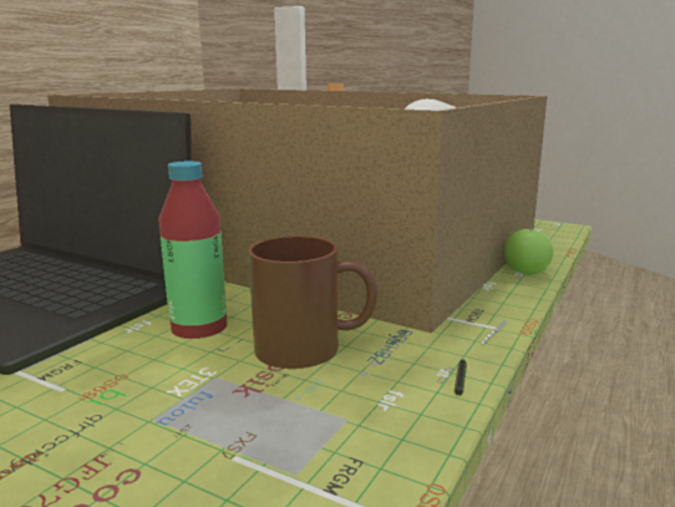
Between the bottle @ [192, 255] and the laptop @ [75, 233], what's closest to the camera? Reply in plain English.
In the comparison between the bottle @ [192, 255] and the laptop @ [75, 233], the closer to the camera is the bottle.

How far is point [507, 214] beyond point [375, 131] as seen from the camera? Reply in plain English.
Seen from the camera, point [507, 214] lies further off than point [375, 131] by about 7.7 inches.

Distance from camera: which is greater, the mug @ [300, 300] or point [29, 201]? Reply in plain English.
Of the mug @ [300, 300] and point [29, 201], the camera is farther from point [29, 201].

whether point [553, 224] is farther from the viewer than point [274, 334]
Yes.

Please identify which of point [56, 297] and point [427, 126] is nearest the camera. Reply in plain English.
Comparing how far point [56, 297] and point [427, 126] are from the camera, the nearer is point [427, 126].

